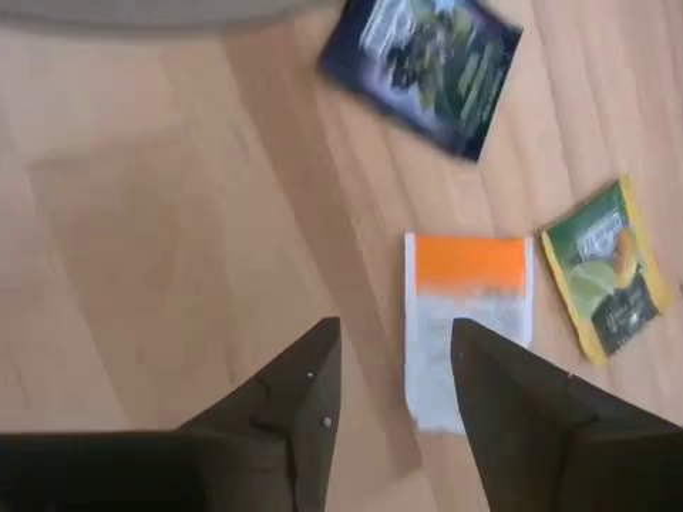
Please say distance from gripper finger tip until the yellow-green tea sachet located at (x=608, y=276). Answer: I estimate 164 mm.
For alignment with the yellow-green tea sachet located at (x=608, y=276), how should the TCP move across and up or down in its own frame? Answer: Shift 113 mm to the right and 33 mm down.
